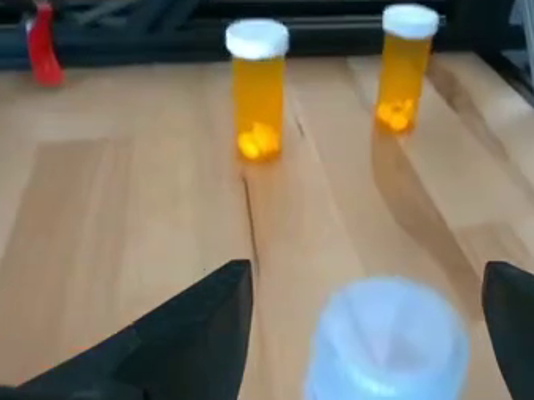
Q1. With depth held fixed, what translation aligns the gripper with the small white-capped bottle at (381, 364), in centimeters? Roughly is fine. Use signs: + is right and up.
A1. (0, -1)

